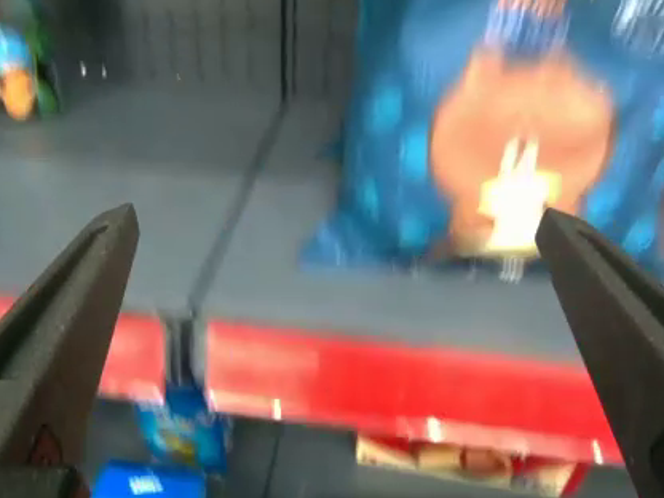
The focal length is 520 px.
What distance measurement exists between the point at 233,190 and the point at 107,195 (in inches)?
3.00

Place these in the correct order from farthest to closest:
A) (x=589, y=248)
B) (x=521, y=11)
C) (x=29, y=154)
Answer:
(x=29, y=154) → (x=521, y=11) → (x=589, y=248)

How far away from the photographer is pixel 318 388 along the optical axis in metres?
0.239

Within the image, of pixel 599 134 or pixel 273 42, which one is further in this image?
pixel 273 42

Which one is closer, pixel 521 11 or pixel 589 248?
pixel 589 248

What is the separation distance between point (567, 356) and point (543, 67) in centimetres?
11.8

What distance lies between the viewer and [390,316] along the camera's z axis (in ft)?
0.781

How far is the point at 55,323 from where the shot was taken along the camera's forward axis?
84mm

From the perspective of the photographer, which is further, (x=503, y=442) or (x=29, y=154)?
(x=29, y=154)

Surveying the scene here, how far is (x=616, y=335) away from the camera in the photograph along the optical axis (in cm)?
9.5

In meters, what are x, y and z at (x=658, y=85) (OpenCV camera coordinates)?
(0.127, -0.064, 0.208)

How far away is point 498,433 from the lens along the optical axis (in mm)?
235

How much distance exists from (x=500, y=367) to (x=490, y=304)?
32mm

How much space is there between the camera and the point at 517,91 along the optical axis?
20.3 cm

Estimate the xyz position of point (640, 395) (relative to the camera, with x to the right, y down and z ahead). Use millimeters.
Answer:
(51, 24, 89)

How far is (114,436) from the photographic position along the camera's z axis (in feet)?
1.856

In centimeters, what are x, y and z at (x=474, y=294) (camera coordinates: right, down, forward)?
(6.7, 2.1, 24.9)

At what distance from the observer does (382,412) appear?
239mm

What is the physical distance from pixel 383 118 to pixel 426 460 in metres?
0.469

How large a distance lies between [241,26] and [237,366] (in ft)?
0.908

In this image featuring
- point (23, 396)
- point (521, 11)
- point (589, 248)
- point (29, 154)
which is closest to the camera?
point (23, 396)

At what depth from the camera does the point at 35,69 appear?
39.2cm

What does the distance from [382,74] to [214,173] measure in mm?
155
